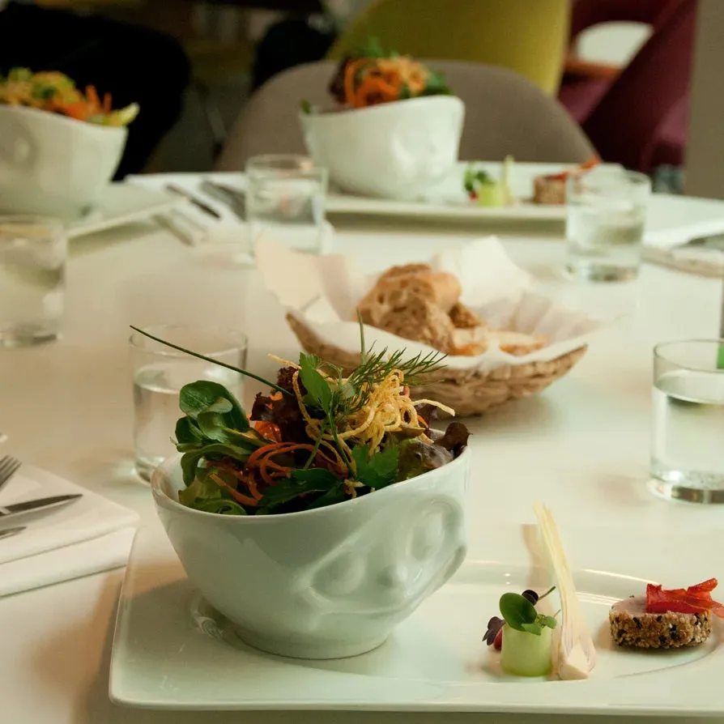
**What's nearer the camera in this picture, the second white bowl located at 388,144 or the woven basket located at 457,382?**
Checking the second white bowl located at 388,144 against the woven basket located at 457,382, the one with less depth is the woven basket.

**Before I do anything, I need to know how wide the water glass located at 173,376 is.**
Width-wise, the water glass located at 173,376 comes in at 0.07 metres.

